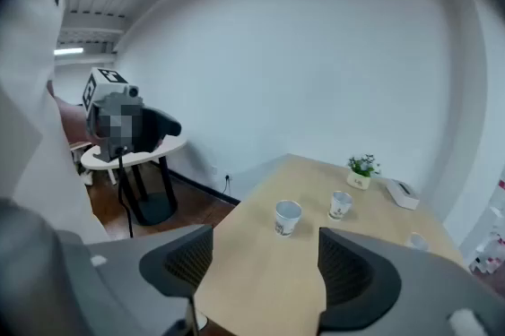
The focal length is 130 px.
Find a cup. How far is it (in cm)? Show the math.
Location: (289, 212)
Endpoints: (287, 236), (289, 201)
Span in pixels = √((289 - 287)² + (236 - 201)²) = 35 px
True span ≈ 10.6 cm
Depth = focal length · true span / span in pixels = 130 · 10.6 / 35 = 39.4 cm
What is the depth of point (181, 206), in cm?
146.1
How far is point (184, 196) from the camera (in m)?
1.628
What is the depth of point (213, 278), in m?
0.246
